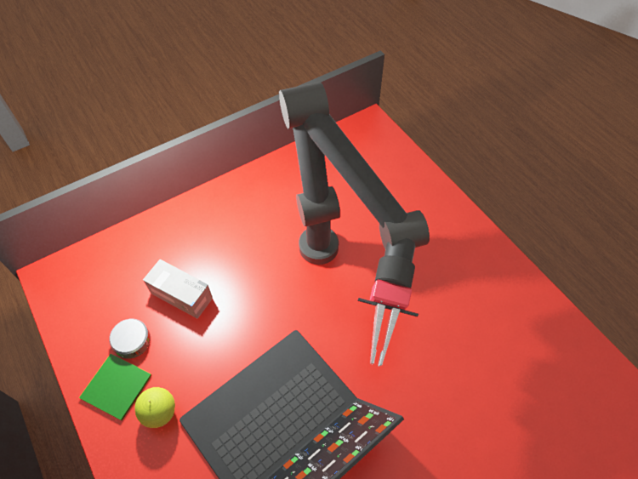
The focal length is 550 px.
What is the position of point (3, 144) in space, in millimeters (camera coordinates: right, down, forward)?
(-1397, -423, 2428)

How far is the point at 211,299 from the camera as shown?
51.03 inches

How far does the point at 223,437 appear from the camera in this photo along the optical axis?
1115 mm

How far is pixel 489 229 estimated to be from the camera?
1405mm

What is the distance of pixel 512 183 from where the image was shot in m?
2.287

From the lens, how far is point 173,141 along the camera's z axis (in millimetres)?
1340

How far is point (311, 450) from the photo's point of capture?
1063mm

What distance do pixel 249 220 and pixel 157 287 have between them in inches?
11.98

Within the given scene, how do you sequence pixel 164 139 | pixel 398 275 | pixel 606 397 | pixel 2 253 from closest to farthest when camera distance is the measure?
1. pixel 398 275
2. pixel 606 397
3. pixel 2 253
4. pixel 164 139

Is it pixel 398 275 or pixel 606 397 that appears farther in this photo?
pixel 606 397

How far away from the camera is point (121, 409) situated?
1151 millimetres

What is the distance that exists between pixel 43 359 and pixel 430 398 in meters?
1.383

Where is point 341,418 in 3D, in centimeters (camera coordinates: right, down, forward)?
(4.6, 36.4, 111.5)

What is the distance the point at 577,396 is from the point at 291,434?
615mm

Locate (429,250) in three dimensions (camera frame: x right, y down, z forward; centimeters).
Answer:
(27.7, 2.8, 137.1)

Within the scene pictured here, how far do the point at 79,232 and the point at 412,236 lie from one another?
833 mm

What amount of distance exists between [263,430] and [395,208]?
0.531 meters

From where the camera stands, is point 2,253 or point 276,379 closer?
point 276,379

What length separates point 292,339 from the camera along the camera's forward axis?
123.0 centimetres

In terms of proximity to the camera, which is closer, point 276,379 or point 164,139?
point 276,379

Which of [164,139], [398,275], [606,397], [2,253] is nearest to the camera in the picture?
[398,275]

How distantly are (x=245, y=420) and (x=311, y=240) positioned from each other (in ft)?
1.412

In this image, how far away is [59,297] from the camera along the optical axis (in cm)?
130.7
